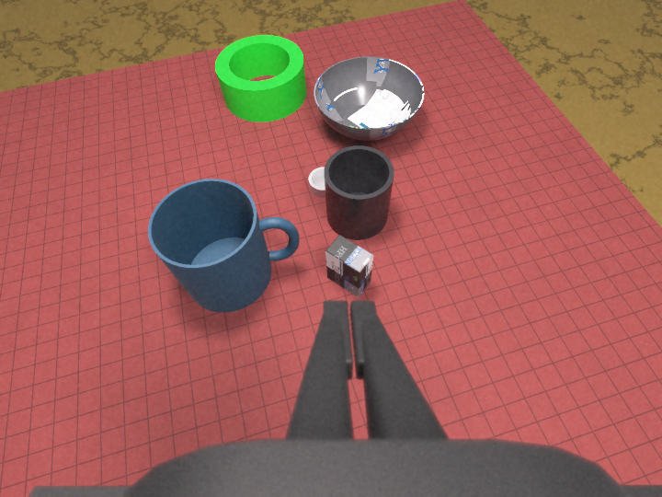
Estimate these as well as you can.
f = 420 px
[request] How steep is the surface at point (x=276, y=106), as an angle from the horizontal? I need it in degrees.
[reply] 90
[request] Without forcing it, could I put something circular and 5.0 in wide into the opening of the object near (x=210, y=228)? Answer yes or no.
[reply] No
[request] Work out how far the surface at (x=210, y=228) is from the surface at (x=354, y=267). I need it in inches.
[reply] 6.2
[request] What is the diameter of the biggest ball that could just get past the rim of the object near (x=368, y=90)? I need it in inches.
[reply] 4.8
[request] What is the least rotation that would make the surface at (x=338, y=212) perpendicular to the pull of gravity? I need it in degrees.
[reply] 90
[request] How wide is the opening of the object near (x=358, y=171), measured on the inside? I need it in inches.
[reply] 2.2
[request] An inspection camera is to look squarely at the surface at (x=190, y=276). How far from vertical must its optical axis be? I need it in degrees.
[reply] 90
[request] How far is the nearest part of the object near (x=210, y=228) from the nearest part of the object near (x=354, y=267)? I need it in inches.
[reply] 1.1
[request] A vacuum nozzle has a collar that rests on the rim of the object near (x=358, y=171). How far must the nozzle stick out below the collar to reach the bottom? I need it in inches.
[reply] 2.6
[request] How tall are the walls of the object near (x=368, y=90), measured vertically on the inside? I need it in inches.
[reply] 1.8
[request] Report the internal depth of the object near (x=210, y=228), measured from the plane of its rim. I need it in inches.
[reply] 3.5
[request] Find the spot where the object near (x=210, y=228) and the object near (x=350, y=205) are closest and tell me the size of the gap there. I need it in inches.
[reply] 1.9
